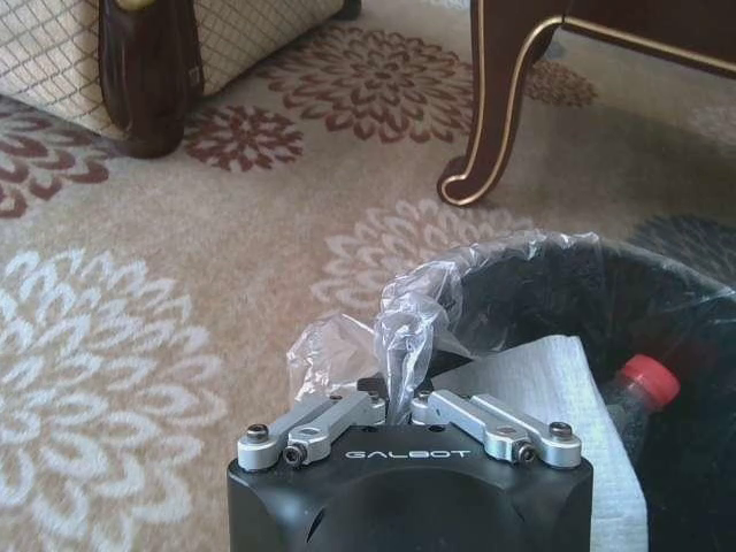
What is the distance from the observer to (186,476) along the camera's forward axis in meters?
0.422

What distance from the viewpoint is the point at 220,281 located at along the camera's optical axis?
1.891ft

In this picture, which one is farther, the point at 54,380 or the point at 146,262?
the point at 146,262

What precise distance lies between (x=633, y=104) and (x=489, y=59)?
30.55 inches

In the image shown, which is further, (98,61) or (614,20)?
(98,61)

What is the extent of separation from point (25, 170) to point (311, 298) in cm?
46.3

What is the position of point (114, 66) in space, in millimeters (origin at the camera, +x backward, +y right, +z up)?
(-575, -327, 278)

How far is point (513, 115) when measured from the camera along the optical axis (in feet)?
2.061

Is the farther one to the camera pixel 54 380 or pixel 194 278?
pixel 194 278

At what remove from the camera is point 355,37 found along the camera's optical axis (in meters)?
1.149

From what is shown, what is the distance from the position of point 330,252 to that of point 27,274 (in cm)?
36.9

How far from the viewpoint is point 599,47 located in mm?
1391

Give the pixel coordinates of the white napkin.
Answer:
(562, 396)

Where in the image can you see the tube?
(646, 376)

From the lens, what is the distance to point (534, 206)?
2.563 feet

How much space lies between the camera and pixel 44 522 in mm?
381

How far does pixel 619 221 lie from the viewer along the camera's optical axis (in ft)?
2.588

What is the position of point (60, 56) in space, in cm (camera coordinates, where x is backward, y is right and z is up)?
(-56.0, -38.5, 28.2)

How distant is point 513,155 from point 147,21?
65.1cm
